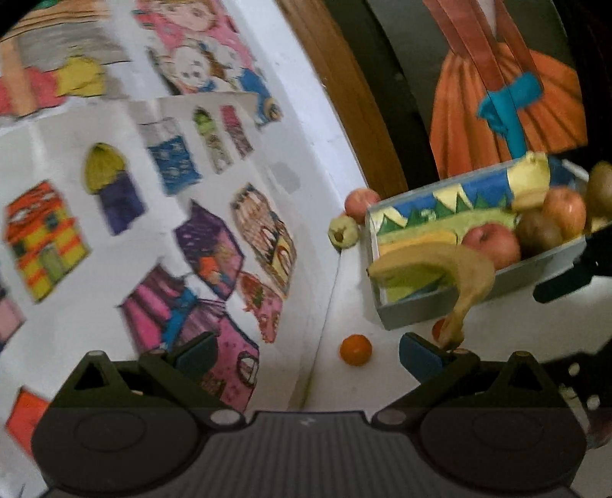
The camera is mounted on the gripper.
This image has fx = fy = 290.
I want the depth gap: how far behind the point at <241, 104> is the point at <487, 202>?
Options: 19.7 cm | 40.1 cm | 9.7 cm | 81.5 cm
9.7 cm
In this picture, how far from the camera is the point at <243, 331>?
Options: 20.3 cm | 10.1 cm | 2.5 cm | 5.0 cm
20.3 cm
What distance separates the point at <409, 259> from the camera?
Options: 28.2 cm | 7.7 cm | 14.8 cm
28.2 cm
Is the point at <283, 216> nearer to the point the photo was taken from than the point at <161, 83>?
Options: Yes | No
No
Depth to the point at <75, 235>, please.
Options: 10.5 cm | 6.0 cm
10.5 cm
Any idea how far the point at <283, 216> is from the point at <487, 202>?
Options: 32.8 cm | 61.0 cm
32.8 cm
